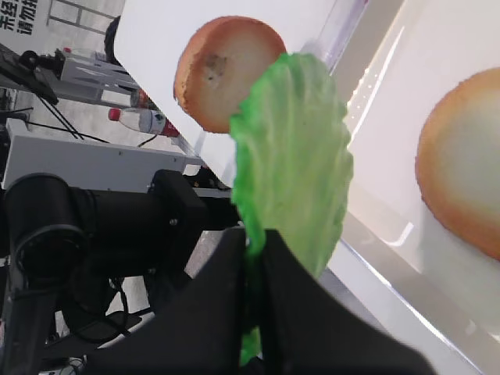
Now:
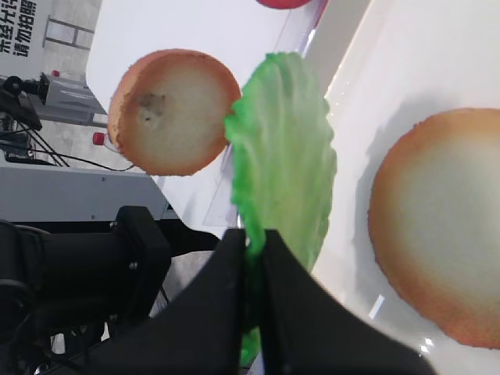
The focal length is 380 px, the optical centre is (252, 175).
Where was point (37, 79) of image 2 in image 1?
[52, 54]
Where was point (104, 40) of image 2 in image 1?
[135, 14]
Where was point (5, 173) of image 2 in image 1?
[28, 142]
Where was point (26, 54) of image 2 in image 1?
[29, 32]
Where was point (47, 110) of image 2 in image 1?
[58, 87]
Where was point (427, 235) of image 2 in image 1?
[470, 173]
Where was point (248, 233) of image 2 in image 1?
on the gripper
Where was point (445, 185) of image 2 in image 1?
[488, 130]
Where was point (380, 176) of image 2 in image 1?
[427, 126]
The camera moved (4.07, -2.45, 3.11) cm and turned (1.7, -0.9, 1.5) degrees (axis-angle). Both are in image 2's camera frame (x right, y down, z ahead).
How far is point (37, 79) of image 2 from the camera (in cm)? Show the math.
Same point in image 1: (52, 54)
Lens distortion: small
Without the rotation = (52, 54) rotated by (-1.7, 0.9, -1.5) degrees = (58, 72)
Parallax in x = 58 - 37 = 21 px
Pixels from centre = 58 - 252 = -194 px
Depth = (focal length × move right - pixels from centre × move ahead) / parallax = (380 × 4.07 - (-194) × 3.11) / 21 = (1546.6 - (-603.34)) / 21 = 2149.94 / 21 = 102.4 cm
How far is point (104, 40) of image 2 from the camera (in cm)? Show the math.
Same point in image 1: (135, 14)
Lens distortion: small
Without the rotation = (135, 14) rotated by (-1.7, 0.9, -1.5) degrees = (139, 31)
Parallax in x = 139 - 104 = 35 px
Pixels from centre = 139 - 252 = -113 px
Depth = (focal length × move right - pixels from centre × move ahead) / parallax = (380 × 4.07 - (-113) × 3.11) / 35 = (1546.6 - (-351.43)) / 35 = 1898.03 / 35 = 54.2 cm
